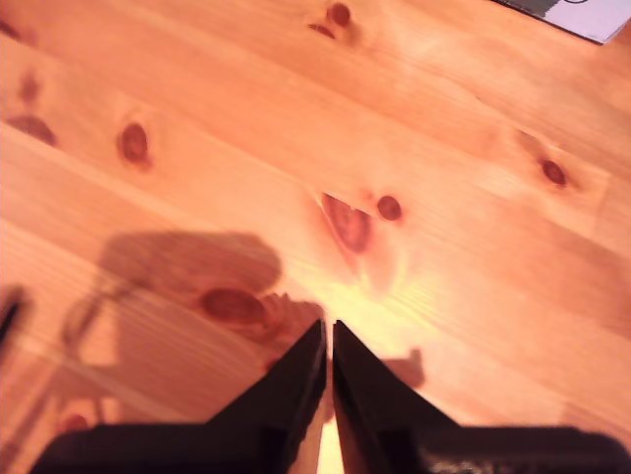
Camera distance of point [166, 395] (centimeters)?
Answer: 23.1
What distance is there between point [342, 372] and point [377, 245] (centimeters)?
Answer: 16.1
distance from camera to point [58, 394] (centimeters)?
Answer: 22.7
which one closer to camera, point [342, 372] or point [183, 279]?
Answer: point [342, 372]
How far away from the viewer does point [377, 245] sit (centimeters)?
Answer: 25.8
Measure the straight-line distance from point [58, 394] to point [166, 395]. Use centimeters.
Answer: 5.3
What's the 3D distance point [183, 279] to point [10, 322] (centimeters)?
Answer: 8.8
